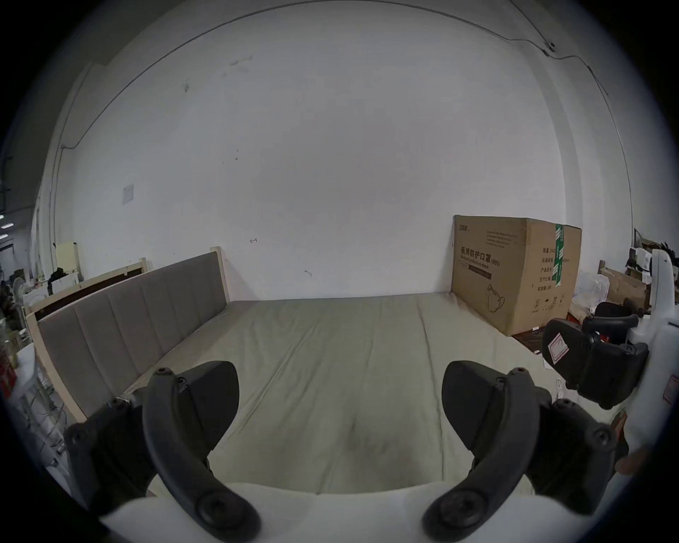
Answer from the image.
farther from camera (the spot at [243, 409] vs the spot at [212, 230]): the spot at [212, 230]
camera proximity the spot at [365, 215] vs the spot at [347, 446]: the spot at [347, 446]
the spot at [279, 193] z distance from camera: 1.089 meters
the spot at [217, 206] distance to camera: 1.105 meters
